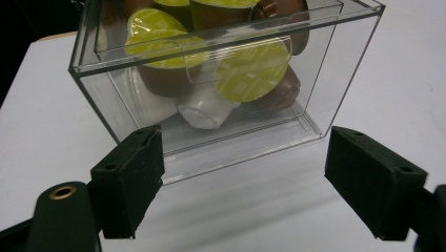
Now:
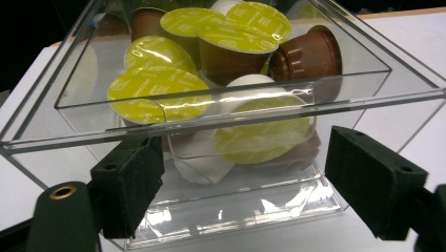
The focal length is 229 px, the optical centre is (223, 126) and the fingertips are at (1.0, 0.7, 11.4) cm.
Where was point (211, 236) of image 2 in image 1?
[216, 170]
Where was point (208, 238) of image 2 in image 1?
[214, 172]
